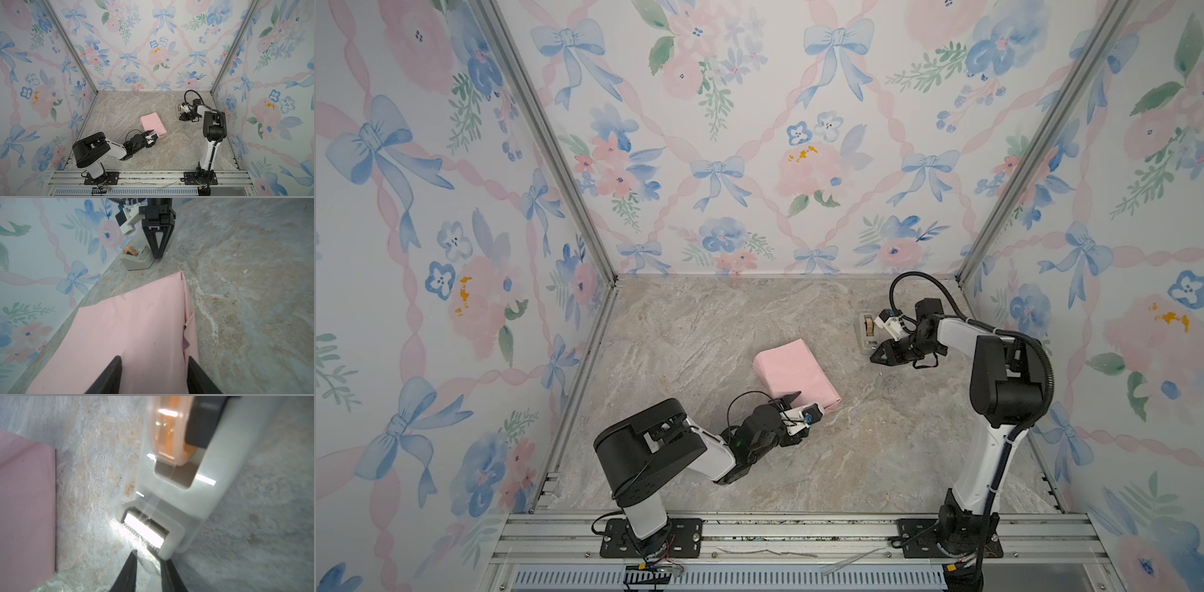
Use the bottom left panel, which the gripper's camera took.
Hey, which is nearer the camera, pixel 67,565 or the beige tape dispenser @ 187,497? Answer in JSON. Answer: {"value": "beige tape dispenser @ 187,497"}
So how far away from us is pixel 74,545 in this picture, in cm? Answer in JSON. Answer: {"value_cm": 16.0}
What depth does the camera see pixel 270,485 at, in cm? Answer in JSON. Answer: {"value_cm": 6.8}
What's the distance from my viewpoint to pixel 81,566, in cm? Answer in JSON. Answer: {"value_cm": 15.2}
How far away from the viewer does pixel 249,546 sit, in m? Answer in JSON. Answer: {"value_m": 0.072}
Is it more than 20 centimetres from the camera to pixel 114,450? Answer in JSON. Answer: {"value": false}
